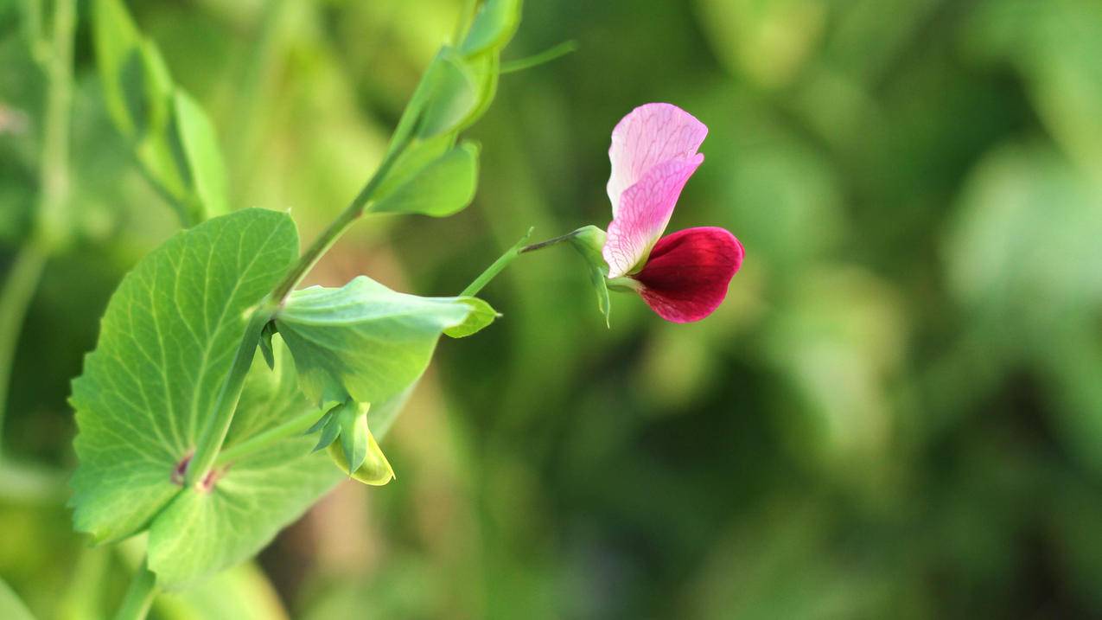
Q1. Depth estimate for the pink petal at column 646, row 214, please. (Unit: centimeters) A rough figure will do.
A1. 17

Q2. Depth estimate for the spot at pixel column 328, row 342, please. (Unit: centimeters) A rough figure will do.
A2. 16

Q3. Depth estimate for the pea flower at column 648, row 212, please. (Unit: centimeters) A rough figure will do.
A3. 17

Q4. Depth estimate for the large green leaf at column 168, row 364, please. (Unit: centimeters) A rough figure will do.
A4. 18

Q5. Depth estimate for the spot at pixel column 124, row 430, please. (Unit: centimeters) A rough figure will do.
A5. 18

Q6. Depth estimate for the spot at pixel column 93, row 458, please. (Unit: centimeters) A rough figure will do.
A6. 19

